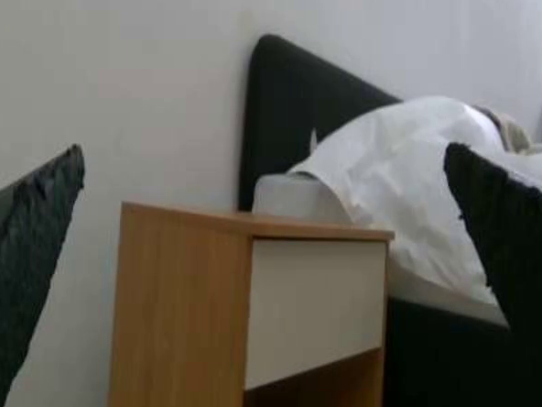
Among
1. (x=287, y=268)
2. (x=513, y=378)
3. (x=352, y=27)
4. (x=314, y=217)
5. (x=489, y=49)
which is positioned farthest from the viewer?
(x=489, y=49)

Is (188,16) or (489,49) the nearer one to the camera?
(188,16)

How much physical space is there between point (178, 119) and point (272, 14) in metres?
0.394

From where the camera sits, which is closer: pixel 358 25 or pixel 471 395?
pixel 471 395

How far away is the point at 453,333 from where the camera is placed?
0.822 meters

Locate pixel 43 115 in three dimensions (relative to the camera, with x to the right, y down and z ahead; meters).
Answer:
(-0.432, -0.126, 0.805)

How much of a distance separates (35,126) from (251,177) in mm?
546

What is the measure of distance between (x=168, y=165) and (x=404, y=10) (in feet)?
3.803

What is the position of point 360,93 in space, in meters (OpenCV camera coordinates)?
(0.284, -0.270, 1.457)

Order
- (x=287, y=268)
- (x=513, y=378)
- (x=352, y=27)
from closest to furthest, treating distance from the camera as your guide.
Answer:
(x=287, y=268), (x=513, y=378), (x=352, y=27)

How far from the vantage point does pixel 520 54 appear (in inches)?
107.44

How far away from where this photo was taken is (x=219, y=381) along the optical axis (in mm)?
576

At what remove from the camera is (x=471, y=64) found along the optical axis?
222.0 cm

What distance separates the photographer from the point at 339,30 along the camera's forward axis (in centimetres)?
146.7

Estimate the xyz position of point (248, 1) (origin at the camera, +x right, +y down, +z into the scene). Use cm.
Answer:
(-6.2, -40.8, 117.3)

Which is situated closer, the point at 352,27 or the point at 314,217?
the point at 314,217

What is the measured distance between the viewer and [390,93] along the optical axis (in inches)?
67.03

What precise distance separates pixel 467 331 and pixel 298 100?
2.140ft

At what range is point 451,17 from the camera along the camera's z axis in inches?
80.96

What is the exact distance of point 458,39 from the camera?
2111 millimetres

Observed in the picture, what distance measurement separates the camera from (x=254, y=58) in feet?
3.905

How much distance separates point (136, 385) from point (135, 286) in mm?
111

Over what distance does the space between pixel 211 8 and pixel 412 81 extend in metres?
1.024
